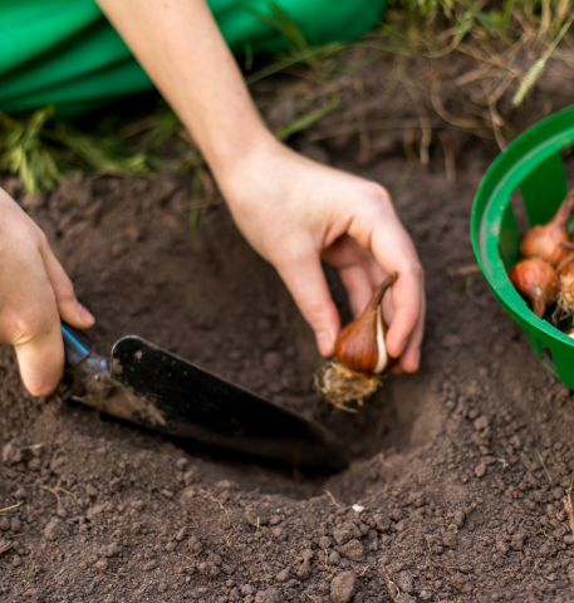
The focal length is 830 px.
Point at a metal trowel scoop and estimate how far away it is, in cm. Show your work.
Location: (195, 403)
Endpoints: (64, 348), (346, 461)
Size in the image = √((346 - 64)² + (461 - 348)²) = 304 px
Actual size ≈ 16.5 cm
Distance from the camera = focal length · actual size / size in the image = 830 · 16.5 / 304 = 45.0 cm
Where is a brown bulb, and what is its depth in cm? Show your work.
Location: (367, 337)
Endpoints: (357, 371), (389, 274)
Size in the image = √((389 - 357)² + (371 - 274)²) = 102 px
Actual size ≈ 5.6 cm
Distance from the camera = focal length · actual size / size in the image = 830 · 5.6 / 102 = 45.6 cm
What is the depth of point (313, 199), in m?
0.460
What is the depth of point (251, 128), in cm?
47.6
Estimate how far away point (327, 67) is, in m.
0.577
